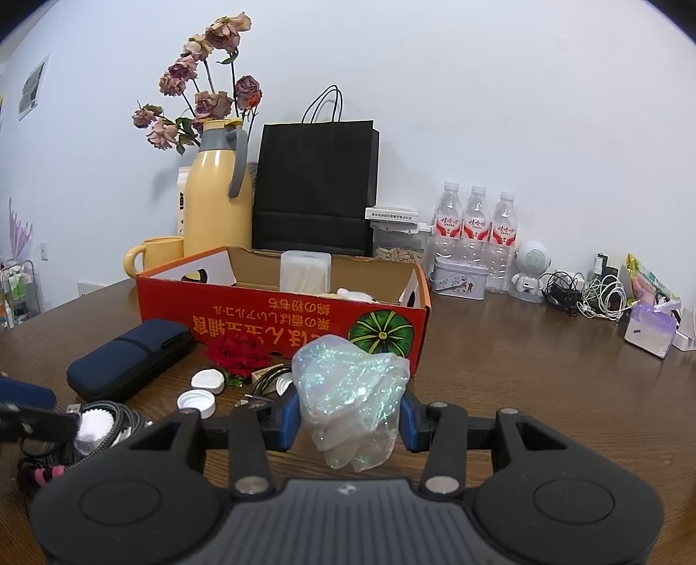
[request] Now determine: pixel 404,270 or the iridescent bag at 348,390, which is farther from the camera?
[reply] pixel 404,270
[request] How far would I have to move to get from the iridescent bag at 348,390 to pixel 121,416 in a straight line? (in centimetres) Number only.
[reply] 16.7
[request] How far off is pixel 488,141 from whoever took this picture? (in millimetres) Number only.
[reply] 600
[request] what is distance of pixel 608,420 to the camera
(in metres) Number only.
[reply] 0.228
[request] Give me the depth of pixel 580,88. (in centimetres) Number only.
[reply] 48.3
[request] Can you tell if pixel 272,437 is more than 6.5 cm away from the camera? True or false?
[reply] True
